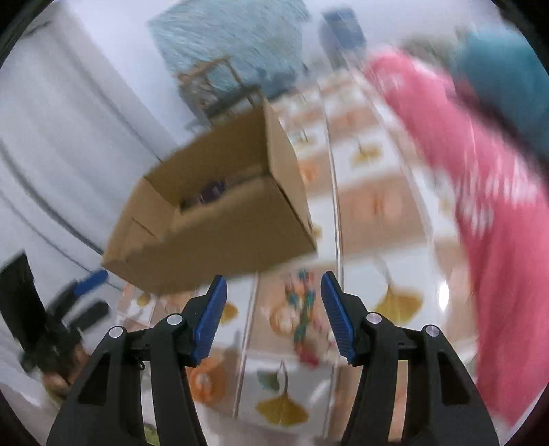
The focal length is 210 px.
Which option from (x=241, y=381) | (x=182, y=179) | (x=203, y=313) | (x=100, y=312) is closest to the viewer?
(x=203, y=313)

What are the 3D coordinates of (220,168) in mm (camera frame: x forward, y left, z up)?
(376, 97, 108)

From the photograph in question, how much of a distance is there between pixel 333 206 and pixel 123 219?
1.131 feet

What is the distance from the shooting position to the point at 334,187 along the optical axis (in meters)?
0.265

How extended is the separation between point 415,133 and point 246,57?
5.744ft

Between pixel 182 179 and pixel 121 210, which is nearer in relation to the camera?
pixel 182 179

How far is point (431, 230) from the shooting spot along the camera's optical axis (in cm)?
16.1

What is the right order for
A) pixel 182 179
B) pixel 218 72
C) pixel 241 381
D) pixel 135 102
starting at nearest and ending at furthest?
pixel 241 381 → pixel 182 179 → pixel 135 102 → pixel 218 72

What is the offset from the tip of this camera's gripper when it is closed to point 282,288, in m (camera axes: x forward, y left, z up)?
(0.098, -0.010, -0.032)

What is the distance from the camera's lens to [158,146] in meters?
1.507

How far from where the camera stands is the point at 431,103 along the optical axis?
0.227m

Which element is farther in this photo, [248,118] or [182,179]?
[182,179]

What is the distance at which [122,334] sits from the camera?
6.0 cm

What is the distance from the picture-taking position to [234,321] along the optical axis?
23.0 cm

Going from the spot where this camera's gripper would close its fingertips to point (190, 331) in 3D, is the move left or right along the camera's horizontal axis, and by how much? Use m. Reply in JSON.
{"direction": "left", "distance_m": 0.034}

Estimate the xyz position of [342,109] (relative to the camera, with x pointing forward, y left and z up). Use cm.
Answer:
(34.6, -13.4, 22.5)

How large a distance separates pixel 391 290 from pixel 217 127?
33.4cm

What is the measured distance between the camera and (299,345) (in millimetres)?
180

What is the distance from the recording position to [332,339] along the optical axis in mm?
169

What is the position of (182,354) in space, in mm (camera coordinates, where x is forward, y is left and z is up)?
(60, 32, -46)

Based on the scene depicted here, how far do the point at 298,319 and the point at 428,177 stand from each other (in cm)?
21.6

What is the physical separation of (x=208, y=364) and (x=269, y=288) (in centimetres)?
12.6

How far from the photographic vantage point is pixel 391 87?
0.324 m

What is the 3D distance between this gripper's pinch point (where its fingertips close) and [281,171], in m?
0.100

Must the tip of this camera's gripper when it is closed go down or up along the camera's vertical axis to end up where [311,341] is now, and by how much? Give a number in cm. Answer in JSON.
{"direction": "down", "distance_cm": 7.3}

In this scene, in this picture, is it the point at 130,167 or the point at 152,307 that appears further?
the point at 130,167

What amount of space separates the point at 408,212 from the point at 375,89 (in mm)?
332
